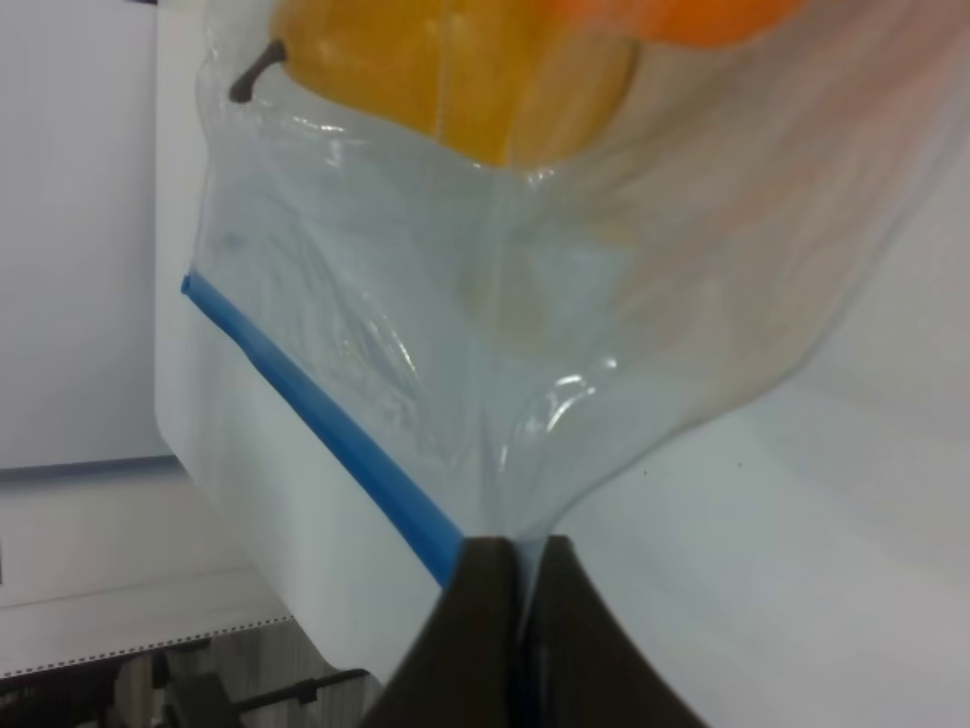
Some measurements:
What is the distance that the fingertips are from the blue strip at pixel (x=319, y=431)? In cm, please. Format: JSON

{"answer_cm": 34.8}

